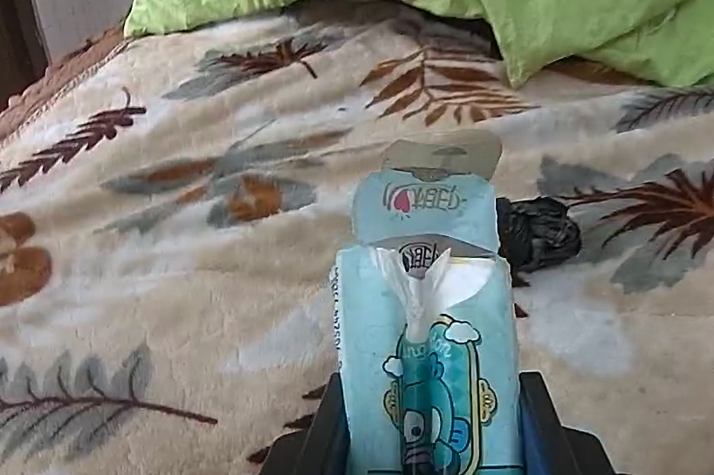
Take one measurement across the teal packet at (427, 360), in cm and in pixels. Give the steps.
Real size ≈ 3.6 cm
Opposite edges: (339, 366), (518, 354)
Size in the image = √((518 − 339)² + (366 − 354)²) = 179 px
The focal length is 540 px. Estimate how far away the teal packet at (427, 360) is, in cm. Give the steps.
Depth = focal length × real size ÷ size in the image = 540 × 3.6 ÷ 179 = 10.9 cm
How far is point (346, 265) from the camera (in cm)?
11.5
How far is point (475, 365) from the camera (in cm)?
10.5
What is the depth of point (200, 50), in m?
0.47
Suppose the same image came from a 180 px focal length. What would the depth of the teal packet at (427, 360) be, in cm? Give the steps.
Depth = focal length × real size ÷ size in the image = 180 × 3.6 ÷ 179 = 3.6 cm
